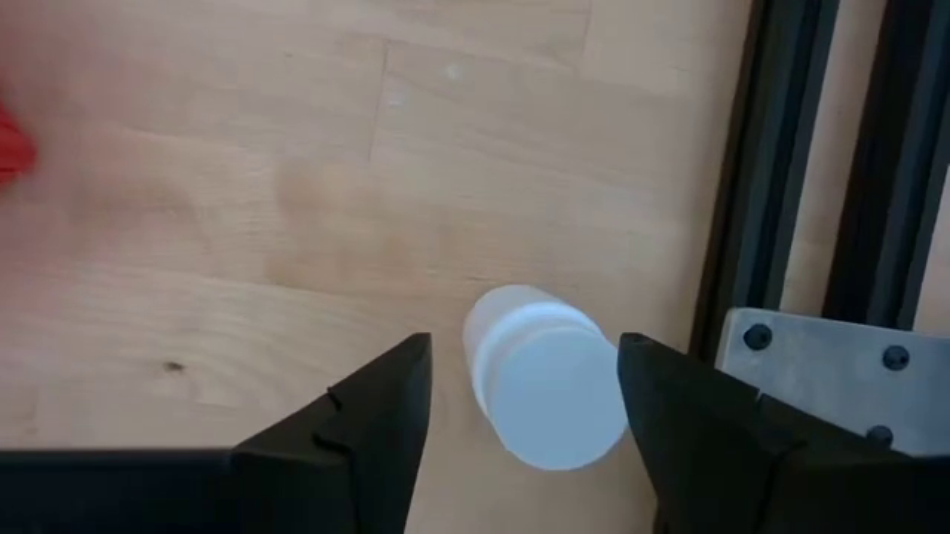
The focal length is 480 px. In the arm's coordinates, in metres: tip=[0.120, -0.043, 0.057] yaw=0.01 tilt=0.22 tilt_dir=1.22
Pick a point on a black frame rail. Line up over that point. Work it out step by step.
Black frame rail: at (757, 165)
Where the gripper would land: (496, 301)
Gap right in the picture ≈ 0.097 m
Gap up in the picture ≈ 0.046 m
Picture right, in the arm's axes = (cos(yaw), sin(yaw)) = (cos(0.01), sin(0.01)) = (1.000, 0.010)
Picture up, in the arm's axes = (-sin(yaw), cos(yaw)) = (-0.010, 1.000)
Move = gap right · picture right + gap up · picture up = 0.097 · (1.000, 0.010) + 0.046 · (-0.010, 1.000) = (0.097, 0.047) m
Target = tip + move = (0.120, -0.043) + (0.097, 0.047) = (0.217, 0.004) m
Distance to move = √(0.097² + 0.047²) = 0.108 m
Lined up before the move (within 0.02 m)? 0.108 ≥ 0.02, so no
